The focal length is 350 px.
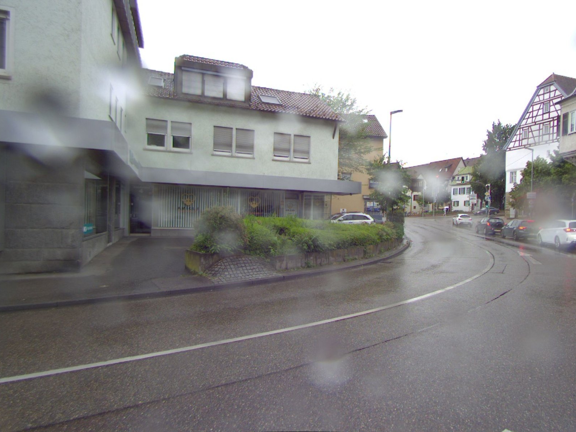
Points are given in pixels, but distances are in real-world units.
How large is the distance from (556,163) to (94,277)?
39.6 m

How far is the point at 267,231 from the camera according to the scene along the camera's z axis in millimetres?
10793

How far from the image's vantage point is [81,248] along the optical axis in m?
9.49

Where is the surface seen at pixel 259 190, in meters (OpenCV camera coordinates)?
(-1.89, -1.62, 23.75)

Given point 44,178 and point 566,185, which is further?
point 566,185

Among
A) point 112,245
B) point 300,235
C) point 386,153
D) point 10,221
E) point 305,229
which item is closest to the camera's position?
point 10,221

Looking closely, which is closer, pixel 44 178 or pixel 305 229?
pixel 44 178

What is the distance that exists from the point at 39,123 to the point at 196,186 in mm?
10561

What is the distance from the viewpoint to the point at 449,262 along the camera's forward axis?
11.9 m

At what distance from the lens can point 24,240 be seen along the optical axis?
28.3ft

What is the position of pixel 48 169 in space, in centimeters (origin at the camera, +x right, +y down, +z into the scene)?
(-571, -107, 874)

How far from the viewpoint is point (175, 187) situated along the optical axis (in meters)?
18.4

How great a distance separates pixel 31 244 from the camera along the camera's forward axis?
867 centimetres

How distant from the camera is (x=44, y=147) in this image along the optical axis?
8.73 meters

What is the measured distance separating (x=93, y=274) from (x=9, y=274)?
1.76m

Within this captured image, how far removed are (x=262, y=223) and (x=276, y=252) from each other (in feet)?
4.47

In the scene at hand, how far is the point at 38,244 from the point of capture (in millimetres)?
8718

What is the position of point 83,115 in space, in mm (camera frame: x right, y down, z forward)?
(-5416, -2577, 9697)

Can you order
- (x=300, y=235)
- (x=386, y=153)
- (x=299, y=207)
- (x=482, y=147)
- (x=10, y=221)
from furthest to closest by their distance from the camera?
(x=482, y=147) → (x=299, y=207) → (x=386, y=153) → (x=300, y=235) → (x=10, y=221)

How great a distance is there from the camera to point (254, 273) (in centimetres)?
951

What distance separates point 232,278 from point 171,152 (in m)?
11.0

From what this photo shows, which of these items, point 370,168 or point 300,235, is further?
point 370,168

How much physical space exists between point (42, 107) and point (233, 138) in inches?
429
